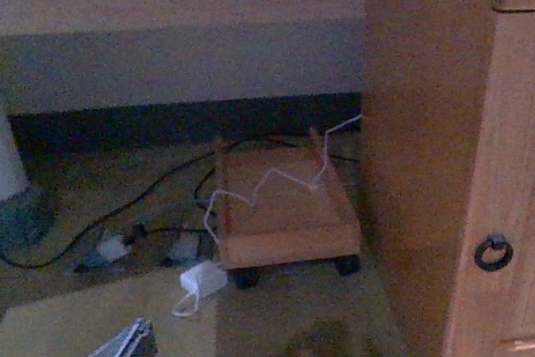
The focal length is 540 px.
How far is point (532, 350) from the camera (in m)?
0.67
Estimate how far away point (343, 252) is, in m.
0.92
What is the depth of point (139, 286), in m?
0.95
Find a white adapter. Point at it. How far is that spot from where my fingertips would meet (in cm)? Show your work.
Where the fingertips would meet: pixel (368, 341), depth ≈ 10.0 cm
White adapter: pixel (203, 280), depth ≈ 92.5 cm
Ahead = object depth - fingertip depth = 92.5 - 10.0 = 82.5 cm
Right of the fingertips ≈ -21.9 cm
Down from the fingertips ≈ 8.1 cm
Total distance = √(ahead² + right² + down²) = √(82.5² + (-21.9)² + 8.1²) = 85.7 cm
